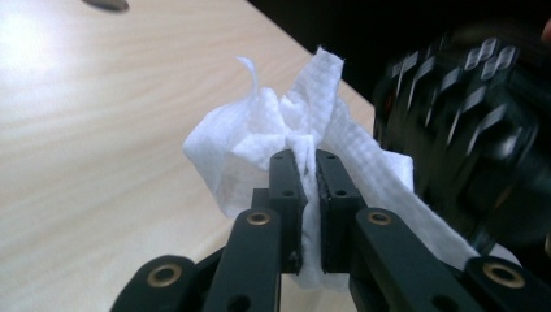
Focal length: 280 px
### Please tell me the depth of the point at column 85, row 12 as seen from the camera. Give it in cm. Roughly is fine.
29 centimeters

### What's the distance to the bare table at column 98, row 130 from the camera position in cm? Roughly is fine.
21 centimeters

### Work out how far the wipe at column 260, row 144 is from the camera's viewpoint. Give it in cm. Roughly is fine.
12 centimeters

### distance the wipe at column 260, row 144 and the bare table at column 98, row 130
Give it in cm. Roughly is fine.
16 centimeters

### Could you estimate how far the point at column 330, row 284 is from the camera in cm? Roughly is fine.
9 centimeters

